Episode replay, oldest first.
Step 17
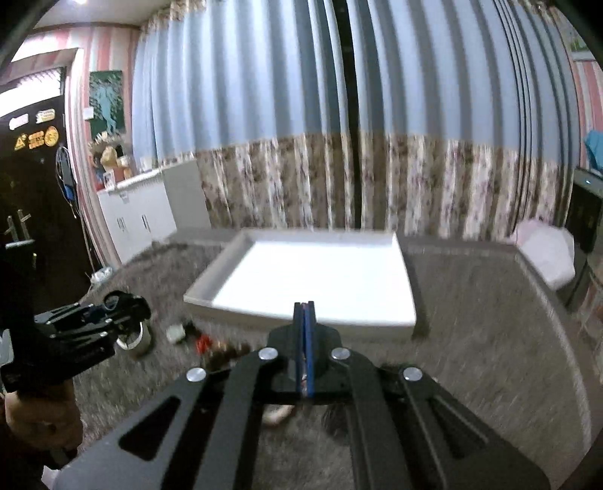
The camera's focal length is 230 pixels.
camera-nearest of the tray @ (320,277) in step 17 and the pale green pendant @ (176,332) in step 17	the pale green pendant
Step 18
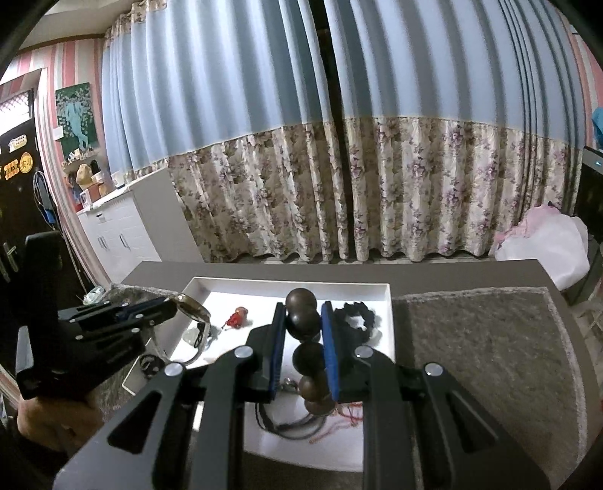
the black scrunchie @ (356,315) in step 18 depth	29.5 cm
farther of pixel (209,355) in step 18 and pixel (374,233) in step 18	pixel (374,233) in step 18
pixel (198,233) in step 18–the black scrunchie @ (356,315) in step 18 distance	151.4 cm
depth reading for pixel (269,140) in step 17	148.0 cm
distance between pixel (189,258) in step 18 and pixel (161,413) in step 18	150.6 cm
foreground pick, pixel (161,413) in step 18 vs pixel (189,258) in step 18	pixel (161,413) in step 18
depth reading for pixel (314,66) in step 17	116.9 cm
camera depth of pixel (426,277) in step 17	36.4 cm
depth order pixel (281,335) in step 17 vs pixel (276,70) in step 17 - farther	pixel (276,70) in step 17
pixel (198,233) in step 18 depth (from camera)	155.5 cm
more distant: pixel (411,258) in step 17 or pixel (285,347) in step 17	pixel (411,258) in step 17
